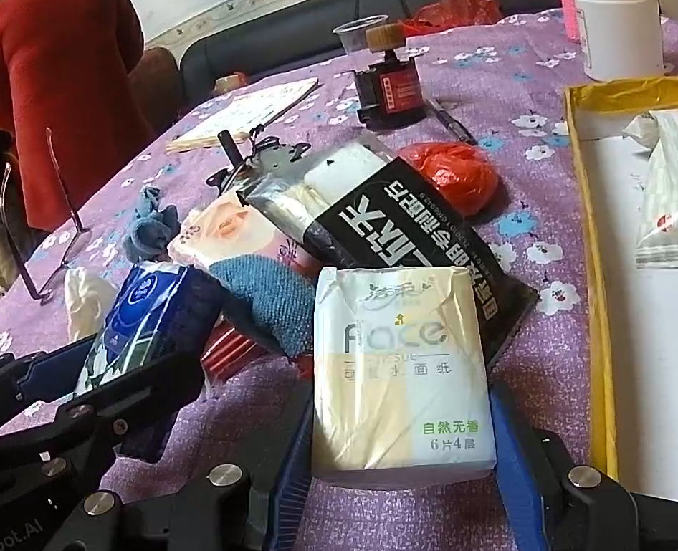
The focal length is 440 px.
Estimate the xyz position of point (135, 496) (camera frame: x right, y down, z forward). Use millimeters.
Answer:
(-104, 106, 180)

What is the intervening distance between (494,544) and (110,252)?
1.295 feet

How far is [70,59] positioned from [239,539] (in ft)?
3.708

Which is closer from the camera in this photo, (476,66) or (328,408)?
(328,408)

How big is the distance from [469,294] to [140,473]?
0.597 feet

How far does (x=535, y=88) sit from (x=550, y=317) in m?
0.288

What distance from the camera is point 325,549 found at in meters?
0.135

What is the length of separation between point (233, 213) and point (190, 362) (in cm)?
9.6

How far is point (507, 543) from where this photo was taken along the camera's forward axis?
0.114 m

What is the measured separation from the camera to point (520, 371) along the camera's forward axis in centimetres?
16.0

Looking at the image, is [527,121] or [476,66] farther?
[476,66]

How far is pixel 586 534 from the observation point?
55 mm

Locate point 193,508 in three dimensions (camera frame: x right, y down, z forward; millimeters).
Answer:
(-27, 41, 68)

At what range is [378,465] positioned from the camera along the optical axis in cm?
9.2

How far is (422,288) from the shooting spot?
120 millimetres

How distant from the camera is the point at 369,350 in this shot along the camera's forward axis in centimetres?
11.0

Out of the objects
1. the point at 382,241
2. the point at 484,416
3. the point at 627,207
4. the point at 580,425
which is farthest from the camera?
the point at 627,207

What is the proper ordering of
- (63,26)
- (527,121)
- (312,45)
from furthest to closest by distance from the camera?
(312,45) > (63,26) > (527,121)

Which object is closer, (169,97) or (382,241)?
(382,241)

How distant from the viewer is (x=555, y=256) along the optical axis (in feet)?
0.647

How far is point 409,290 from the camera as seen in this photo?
120 mm

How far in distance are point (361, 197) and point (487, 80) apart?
1.069 ft

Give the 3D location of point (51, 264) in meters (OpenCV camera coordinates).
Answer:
(-0.357, -0.013, 0.458)
